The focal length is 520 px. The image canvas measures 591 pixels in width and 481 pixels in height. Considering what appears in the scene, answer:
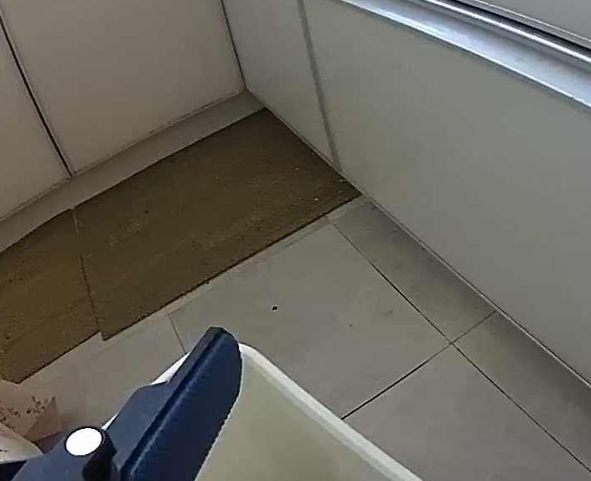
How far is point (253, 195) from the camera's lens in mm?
927

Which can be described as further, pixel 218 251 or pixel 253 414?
pixel 218 251

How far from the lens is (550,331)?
1.465 feet

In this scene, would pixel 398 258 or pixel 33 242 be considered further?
pixel 33 242

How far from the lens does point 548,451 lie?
478 millimetres

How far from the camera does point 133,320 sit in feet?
2.594

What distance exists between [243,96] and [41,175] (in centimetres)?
46.2

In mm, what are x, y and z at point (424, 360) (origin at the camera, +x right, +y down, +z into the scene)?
(153, 148, 609)

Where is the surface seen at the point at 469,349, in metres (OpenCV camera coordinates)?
(0.207, 0.137, 0.601)

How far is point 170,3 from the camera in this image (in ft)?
2.883

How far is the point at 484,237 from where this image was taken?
471 mm

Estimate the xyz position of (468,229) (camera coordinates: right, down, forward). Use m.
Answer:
(0.171, -0.010, 0.496)

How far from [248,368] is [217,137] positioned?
0.811m

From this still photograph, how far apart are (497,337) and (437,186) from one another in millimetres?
224

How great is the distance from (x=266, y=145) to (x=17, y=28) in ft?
1.801

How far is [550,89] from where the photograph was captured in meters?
0.291

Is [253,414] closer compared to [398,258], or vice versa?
[253,414]

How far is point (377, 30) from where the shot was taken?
1.516 ft

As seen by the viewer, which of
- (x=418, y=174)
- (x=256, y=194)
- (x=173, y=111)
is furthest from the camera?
(x=173, y=111)

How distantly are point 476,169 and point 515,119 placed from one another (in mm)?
85

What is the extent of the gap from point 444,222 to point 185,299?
1.428 ft

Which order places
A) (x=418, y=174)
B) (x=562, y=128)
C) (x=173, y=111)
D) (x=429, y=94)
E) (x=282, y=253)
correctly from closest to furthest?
(x=562, y=128)
(x=429, y=94)
(x=418, y=174)
(x=282, y=253)
(x=173, y=111)

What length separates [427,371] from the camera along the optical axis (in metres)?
0.598
